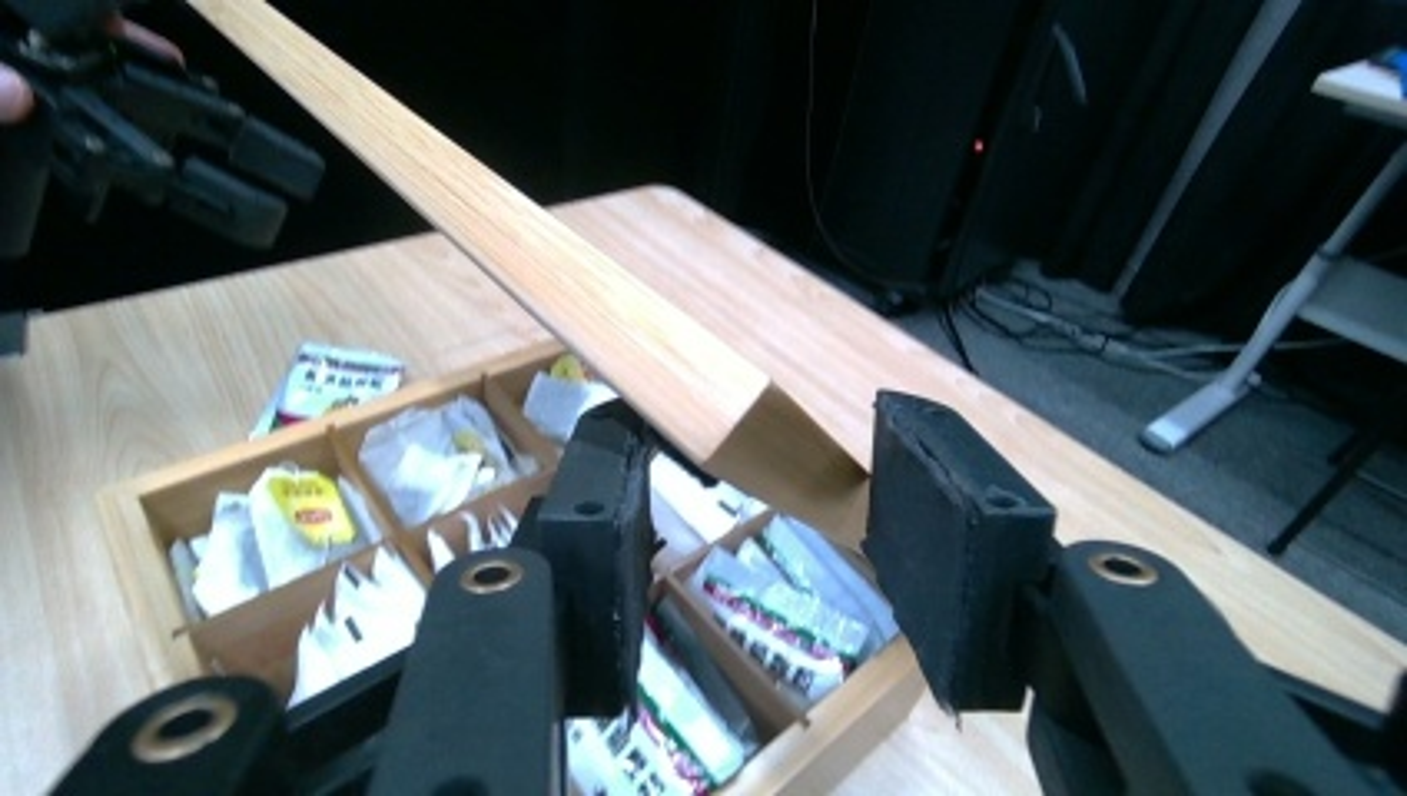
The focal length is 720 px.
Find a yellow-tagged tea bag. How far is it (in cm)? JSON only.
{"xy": [306, 492], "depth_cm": 27.9}
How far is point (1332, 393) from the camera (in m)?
1.785
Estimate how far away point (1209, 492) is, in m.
1.496
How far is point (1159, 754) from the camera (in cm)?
4.9
